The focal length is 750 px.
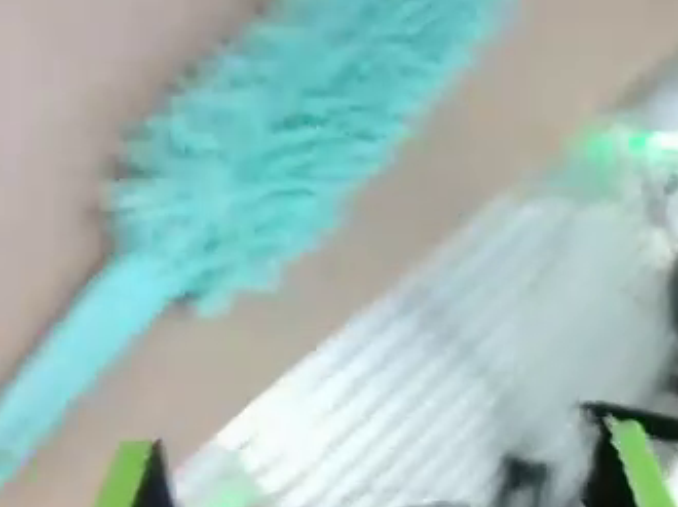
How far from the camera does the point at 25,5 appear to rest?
319 millimetres

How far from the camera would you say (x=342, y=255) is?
0.447 metres

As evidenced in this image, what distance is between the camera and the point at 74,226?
0.347m

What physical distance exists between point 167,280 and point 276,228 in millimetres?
63

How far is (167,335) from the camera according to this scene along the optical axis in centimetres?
38.2

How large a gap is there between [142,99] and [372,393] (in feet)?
1.257

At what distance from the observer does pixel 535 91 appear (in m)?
0.543

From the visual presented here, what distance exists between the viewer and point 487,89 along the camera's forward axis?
510 millimetres

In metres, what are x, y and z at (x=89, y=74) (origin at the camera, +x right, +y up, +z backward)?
(-0.122, 0.087, -0.343)

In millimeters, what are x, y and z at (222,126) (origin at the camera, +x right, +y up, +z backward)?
(-58, 63, -362)

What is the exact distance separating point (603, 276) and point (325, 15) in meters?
0.600

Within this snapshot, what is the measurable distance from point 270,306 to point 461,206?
16.2cm

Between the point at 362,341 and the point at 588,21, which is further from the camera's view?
the point at 362,341

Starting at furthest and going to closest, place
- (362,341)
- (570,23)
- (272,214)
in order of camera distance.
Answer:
(362,341)
(570,23)
(272,214)

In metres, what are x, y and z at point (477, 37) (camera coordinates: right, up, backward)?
(0.089, 0.140, -0.464)

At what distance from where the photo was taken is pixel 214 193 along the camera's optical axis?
14.12 inches

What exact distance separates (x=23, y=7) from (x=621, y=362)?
32.87 inches

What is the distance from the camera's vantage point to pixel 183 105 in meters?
0.361

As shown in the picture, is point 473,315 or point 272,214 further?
point 473,315

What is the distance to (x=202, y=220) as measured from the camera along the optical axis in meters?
0.356

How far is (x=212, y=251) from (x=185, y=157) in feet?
0.157

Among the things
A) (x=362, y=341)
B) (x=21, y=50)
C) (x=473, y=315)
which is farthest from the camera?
(x=473, y=315)

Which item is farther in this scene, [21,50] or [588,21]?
[588,21]
